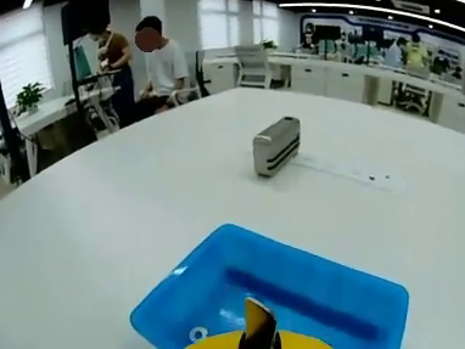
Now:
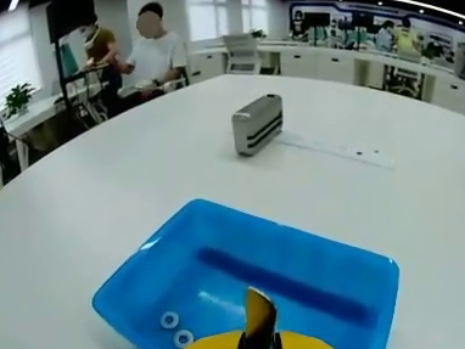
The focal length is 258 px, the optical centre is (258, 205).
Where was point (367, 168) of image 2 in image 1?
[379, 193]
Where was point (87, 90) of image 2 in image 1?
[99, 94]
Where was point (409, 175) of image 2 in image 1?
[418, 201]
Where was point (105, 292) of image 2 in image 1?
[141, 311]
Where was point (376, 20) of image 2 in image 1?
[386, 34]
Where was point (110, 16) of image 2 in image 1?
[123, 20]
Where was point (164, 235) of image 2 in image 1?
[195, 259]
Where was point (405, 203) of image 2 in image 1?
[414, 229]
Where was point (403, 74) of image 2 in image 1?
[411, 90]
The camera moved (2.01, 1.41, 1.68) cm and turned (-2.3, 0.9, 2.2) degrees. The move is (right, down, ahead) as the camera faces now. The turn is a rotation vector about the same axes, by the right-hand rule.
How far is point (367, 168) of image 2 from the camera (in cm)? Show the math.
Match in image 1: (379, 193)
Lens distortion: too large to triangulate
Depth by eye ≈ 34.1 cm
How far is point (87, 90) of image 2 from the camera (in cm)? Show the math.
Match in image 1: (99, 94)
Lens distortion: too large to triangulate
Depth by eye ≈ 153.4 cm
